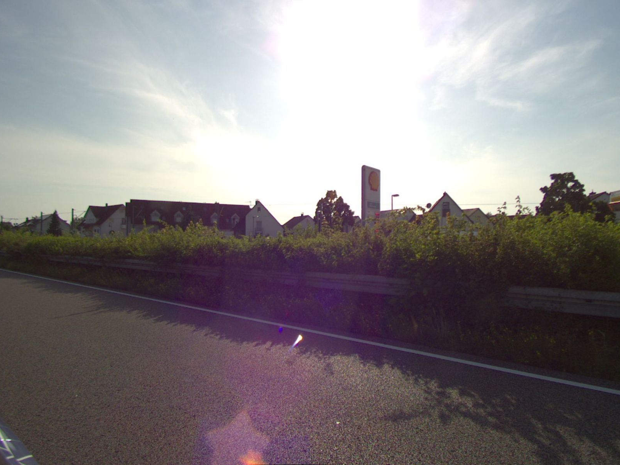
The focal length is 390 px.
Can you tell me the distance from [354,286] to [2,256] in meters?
25.3

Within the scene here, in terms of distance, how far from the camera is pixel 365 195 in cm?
2691

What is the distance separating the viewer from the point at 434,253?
5.81 meters

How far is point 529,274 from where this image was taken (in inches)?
200

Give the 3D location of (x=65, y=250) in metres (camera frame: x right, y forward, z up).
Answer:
(-10.40, 16.20, -0.72)

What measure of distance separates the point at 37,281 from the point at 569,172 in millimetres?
55873

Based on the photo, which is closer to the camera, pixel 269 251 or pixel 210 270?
pixel 269 251

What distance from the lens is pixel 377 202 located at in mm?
28066

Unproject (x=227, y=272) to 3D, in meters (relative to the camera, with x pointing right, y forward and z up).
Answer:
(-1.90, 8.90, -0.89)

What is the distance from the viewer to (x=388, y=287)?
6416 millimetres

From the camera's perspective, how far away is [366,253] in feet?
23.4

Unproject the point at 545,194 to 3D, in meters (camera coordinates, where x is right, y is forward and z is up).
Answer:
(29.64, 49.52, 4.67)

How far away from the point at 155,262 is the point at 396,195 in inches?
885

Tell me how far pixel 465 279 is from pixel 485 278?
0.38 metres

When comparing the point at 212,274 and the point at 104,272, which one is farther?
the point at 104,272

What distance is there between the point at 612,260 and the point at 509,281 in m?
1.12

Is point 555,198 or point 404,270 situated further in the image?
point 555,198

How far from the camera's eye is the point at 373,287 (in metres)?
6.58

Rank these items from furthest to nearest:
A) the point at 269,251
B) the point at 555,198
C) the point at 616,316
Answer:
the point at 555,198, the point at 269,251, the point at 616,316

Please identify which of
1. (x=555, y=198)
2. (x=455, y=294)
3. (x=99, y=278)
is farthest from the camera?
(x=555, y=198)

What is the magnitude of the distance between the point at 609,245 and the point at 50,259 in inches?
791

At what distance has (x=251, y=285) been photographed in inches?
329

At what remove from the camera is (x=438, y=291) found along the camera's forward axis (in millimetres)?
5831
